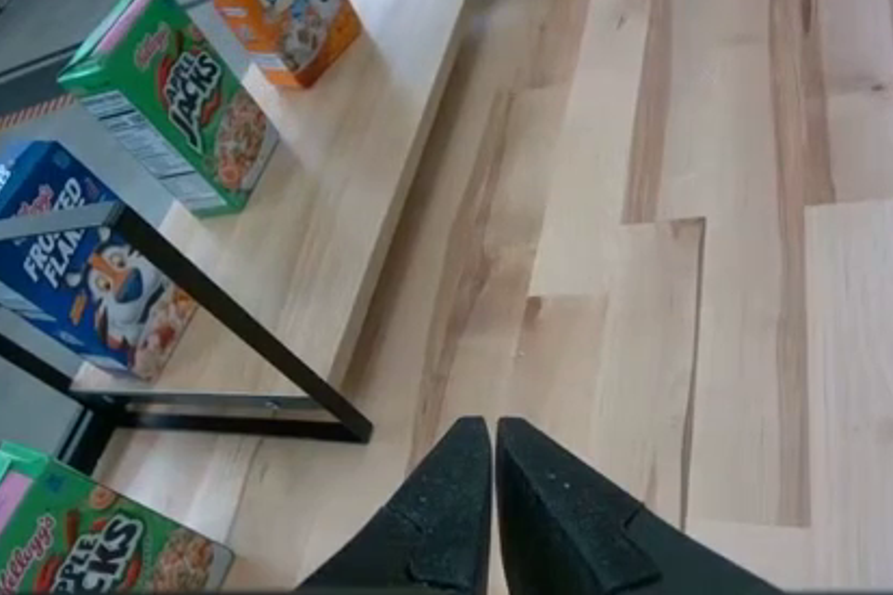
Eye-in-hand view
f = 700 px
Query: Please estimate how far the green cereal box at pixel 150,78 lies from the blue cereal box at pixel 68,278. (Unit: millimeters) A rough figure will do. Number only.
Result: 126
Query: How wide does the hand have to open to take the green cereal box at pixel 150,78? (Unit: millimeters) A rough figure will do. Number only.
Result: 80
Query: how far away is the blue cereal box at pixel 68,278 from the camera in this shot
(Unit: millimeters) A rough figure will do. Number only.
Result: 348
